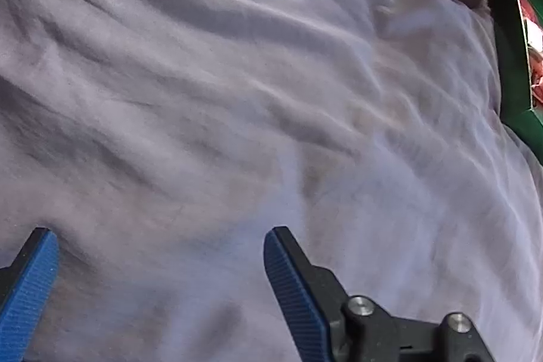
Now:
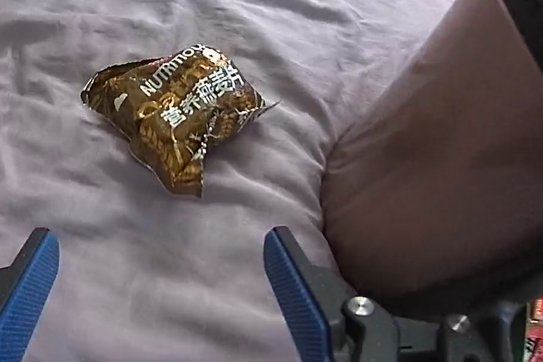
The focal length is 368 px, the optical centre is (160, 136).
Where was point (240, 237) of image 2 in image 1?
out of view
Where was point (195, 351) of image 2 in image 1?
out of view
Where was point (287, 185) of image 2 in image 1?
out of view
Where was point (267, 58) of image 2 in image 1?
out of view
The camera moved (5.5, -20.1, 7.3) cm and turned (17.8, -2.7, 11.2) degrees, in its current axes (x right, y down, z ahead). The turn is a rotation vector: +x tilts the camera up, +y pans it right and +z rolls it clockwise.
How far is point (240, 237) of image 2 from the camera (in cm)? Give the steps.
Same point in image 1: out of view, so can't triangulate
Depth by eye ~ 18.2 cm
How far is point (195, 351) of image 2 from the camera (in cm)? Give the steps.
Same point in image 1: out of view, so can't triangulate
Depth by eye ~ 15.0 cm
